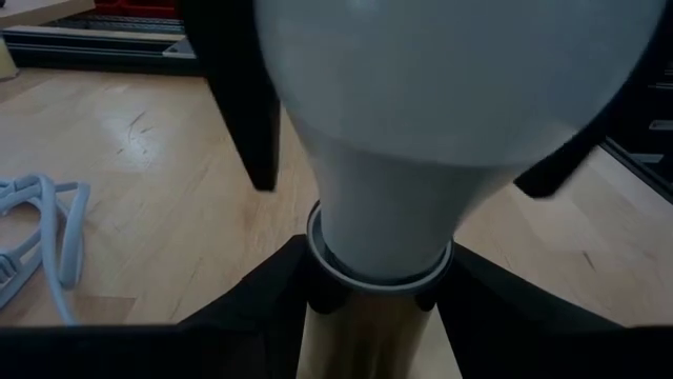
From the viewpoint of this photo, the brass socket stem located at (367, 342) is 92 millimeters away.
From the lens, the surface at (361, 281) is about 80 millimeters away.
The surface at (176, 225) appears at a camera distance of 198 millimeters.
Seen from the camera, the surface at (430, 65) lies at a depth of 45 millimeters.
